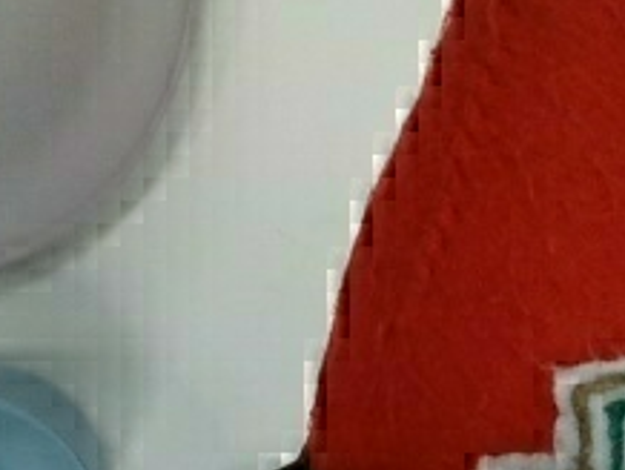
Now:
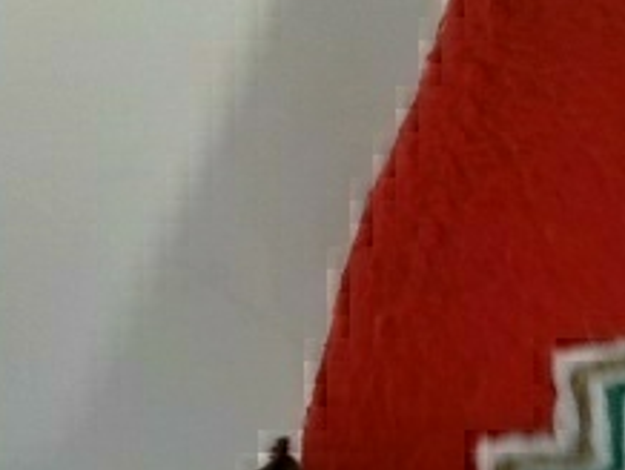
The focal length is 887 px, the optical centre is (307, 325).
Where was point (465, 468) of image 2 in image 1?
moved
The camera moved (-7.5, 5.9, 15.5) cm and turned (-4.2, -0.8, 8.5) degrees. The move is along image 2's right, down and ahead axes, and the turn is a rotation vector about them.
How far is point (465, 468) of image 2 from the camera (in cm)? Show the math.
Match in image 1: it moved, so can't triangulate
Estimated depth ≈ 13.1 cm
